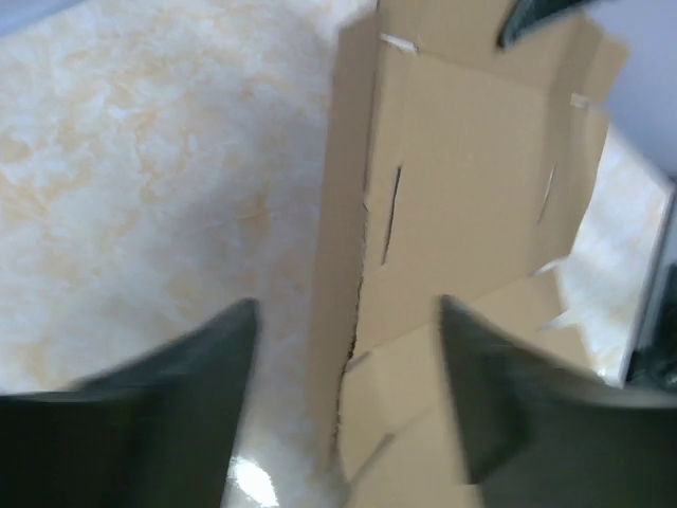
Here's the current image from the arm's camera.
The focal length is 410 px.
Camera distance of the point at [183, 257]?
Looks like 34 cm.
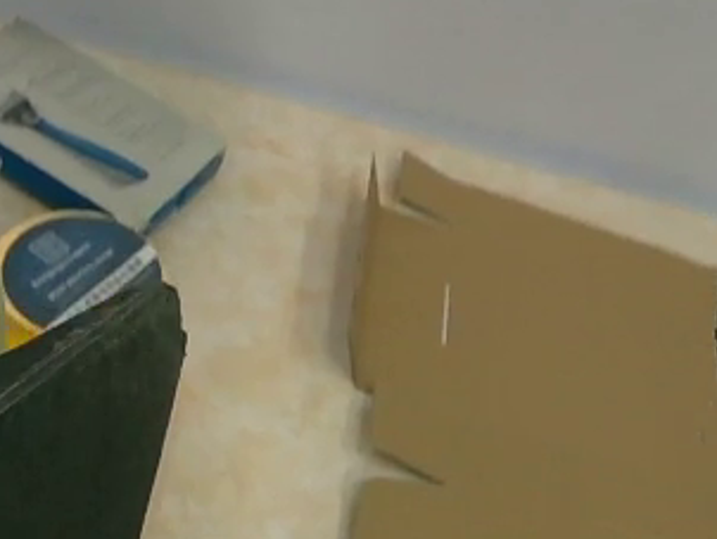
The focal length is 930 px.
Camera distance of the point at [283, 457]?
Looks like 61 cm.
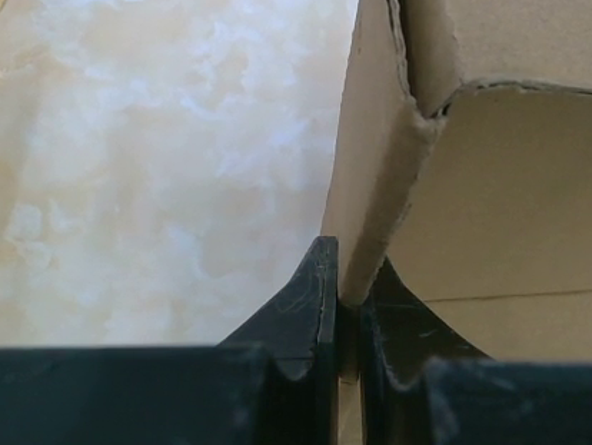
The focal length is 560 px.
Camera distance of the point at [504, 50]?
Looks like 7 cm.
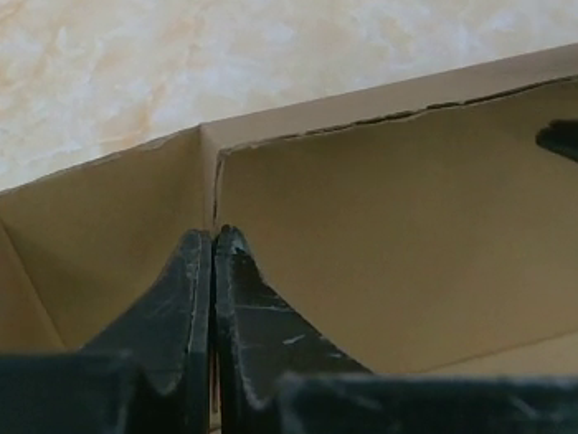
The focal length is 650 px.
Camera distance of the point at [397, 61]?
Looks like 41 cm.
